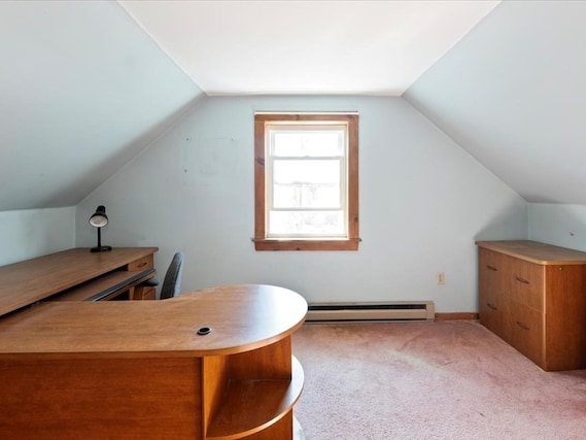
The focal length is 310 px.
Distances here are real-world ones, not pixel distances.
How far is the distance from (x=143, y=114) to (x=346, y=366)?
8.18ft

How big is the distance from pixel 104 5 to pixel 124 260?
1769 mm

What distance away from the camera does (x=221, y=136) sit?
3.12 m

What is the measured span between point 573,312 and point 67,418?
9.84 ft

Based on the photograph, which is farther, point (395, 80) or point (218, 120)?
point (218, 120)

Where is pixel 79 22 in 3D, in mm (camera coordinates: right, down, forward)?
(-992, -923, 1502)

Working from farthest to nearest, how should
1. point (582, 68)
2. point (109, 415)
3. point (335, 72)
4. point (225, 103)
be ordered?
point (225, 103), point (335, 72), point (582, 68), point (109, 415)

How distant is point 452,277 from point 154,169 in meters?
3.17

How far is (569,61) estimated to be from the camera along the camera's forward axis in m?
1.50

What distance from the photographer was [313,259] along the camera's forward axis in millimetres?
3135

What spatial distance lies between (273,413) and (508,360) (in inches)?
83.4

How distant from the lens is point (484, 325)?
2.96 m

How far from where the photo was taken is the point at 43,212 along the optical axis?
9.05 ft

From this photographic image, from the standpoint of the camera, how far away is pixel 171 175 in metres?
3.15

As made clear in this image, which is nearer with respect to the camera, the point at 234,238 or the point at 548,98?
the point at 548,98

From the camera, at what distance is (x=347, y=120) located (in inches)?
121

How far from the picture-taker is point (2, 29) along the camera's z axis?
1293mm

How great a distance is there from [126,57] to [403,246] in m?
2.72

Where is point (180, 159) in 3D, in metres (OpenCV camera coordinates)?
(-1.10, -0.60, 3.14)

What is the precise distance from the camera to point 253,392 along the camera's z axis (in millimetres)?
1331

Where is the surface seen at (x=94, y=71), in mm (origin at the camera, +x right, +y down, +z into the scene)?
(-1106, -828, 1793)

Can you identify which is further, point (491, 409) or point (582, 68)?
point (491, 409)

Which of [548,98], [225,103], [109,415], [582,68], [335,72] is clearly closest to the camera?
[109,415]
